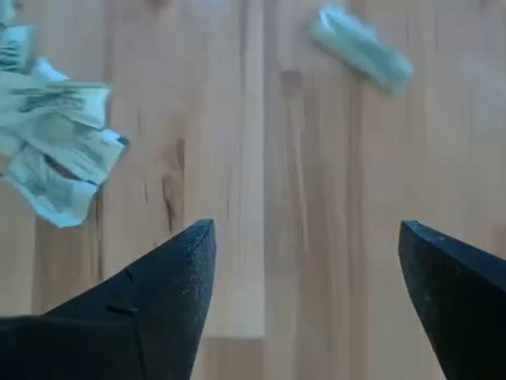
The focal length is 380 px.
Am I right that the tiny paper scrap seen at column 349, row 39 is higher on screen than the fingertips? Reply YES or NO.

YES.

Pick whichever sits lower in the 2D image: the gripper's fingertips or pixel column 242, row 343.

Pixel column 242, row 343.

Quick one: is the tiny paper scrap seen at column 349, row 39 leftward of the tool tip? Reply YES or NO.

NO.

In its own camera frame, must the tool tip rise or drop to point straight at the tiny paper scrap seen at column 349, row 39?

Up.

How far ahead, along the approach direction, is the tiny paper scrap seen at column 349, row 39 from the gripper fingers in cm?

12.5 cm.

